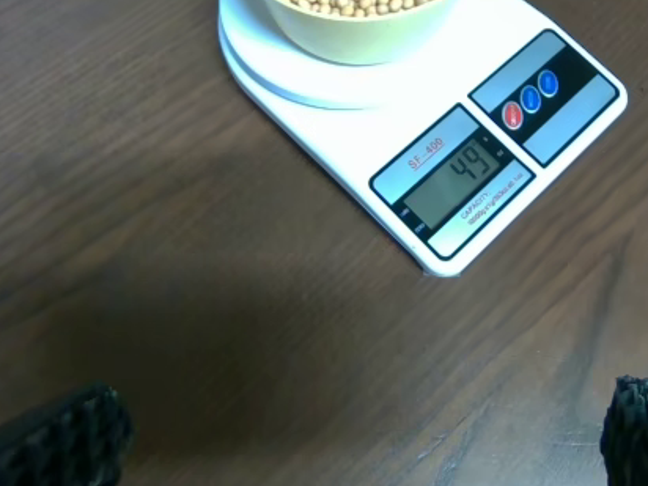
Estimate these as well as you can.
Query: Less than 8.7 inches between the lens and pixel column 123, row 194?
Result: No
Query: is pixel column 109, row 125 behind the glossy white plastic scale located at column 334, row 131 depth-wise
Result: Yes
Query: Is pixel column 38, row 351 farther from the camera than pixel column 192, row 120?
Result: No
